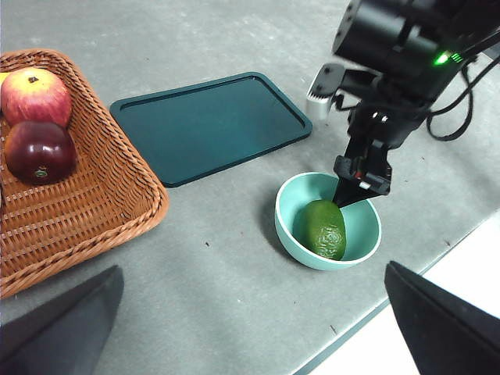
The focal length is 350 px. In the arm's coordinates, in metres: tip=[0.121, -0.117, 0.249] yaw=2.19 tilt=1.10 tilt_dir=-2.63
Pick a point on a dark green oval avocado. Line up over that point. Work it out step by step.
Dark green oval avocado: at (323, 228)
Going straight down, the gripper lands: below the picture
Offset right in the picture: about 0.114 m
Offset up in the picture: about 0.165 m
Picture right, in the arm's axes = (cos(yaw), sin(yaw)) = (cos(2.19), sin(2.19)) = (-0.580, 0.814)
Picture up, in the arm's axes = (-sin(yaw), cos(yaw)) = (-0.814, -0.580)
Move = offset right * picture right + offset up * picture up = 0.114 * (-0.580, 0.814) + 0.165 * (-0.814, -0.580) = (-0.200, -0.003) m
Goal = tip + move = (0.121, -0.117) + (-0.200, -0.003) = (-0.079, -0.120) m
Distance to move = sqrt((-0.200)^2 + (-0.003)^2) = 0.200 m
Already lined up (within 0.02 m)? 0.200 >= 0.02, so no
